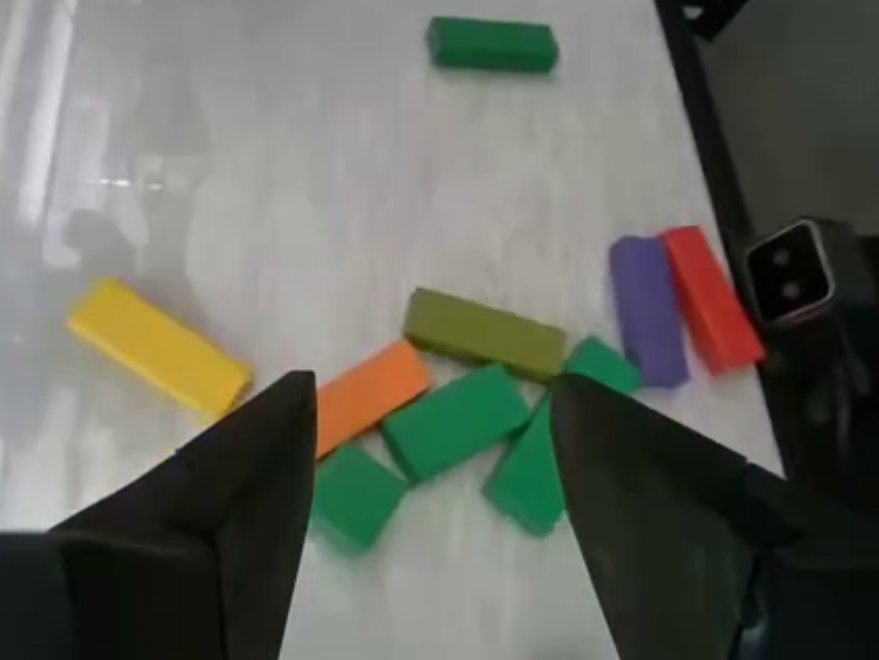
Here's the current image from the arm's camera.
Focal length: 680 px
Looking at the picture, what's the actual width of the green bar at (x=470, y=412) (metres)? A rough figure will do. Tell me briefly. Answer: About 0.03 metres.
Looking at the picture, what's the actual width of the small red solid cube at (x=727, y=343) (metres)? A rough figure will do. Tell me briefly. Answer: About 0.03 metres.
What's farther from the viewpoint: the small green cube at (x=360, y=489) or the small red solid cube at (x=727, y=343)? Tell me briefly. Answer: The small red solid cube.
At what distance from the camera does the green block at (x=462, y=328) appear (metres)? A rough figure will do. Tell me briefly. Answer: Its depth is about 0.30 metres.
